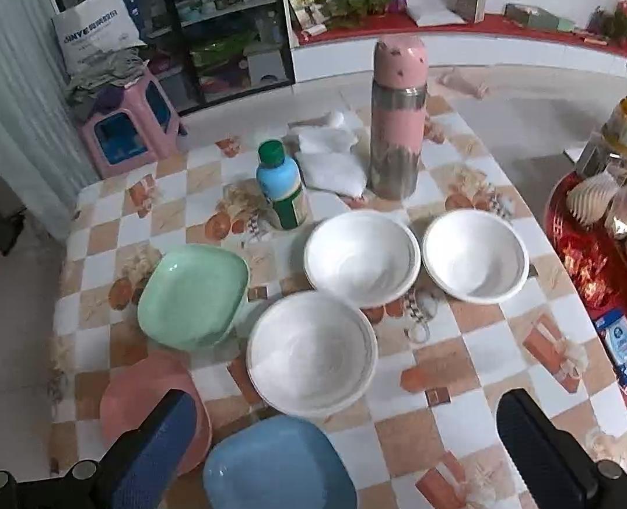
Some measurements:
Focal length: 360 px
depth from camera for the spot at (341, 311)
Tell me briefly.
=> The spot at (341, 311) sits 36.7 centimeters from the camera.
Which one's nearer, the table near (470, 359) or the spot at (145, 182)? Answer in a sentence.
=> Of the table near (470, 359) and the spot at (145, 182), the camera is closer to the table near (470, 359).
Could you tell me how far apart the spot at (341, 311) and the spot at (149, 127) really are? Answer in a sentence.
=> The actual distance between the spot at (341, 311) and the spot at (149, 127) is close to 121.8 centimeters.
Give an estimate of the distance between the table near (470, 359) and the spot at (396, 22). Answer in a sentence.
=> As the crow flies, the table near (470, 359) to the spot at (396, 22) is 171.1 centimeters.
